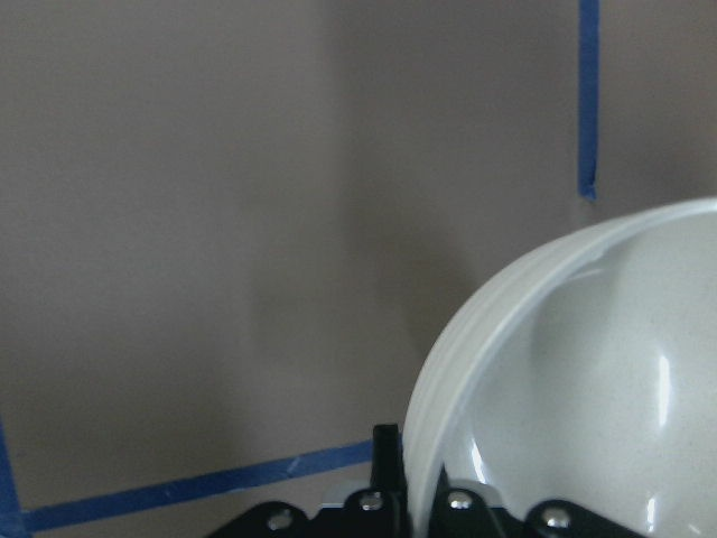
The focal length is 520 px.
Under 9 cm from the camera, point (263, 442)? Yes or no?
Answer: No.
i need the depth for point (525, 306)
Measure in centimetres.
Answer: About 12.0 cm.
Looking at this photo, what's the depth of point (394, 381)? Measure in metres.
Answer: About 0.220 m.
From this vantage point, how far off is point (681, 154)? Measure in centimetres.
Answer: About 23.7 cm.
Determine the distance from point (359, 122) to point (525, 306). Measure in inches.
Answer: About 4.3 in.
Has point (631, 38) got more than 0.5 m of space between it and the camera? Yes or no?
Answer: No.
